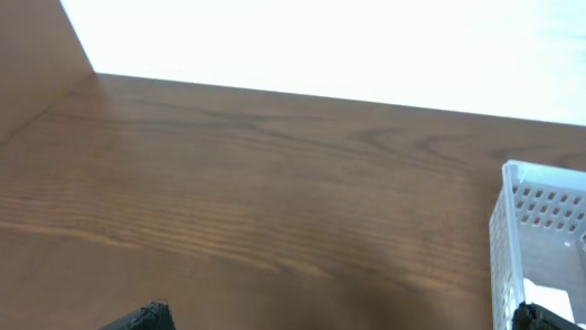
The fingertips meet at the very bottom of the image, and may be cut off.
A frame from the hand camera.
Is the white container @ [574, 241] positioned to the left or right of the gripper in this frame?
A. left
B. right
B
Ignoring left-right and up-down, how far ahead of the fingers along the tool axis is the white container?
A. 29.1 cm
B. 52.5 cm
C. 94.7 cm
A
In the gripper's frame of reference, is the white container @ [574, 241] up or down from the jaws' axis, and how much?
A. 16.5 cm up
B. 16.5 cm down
B
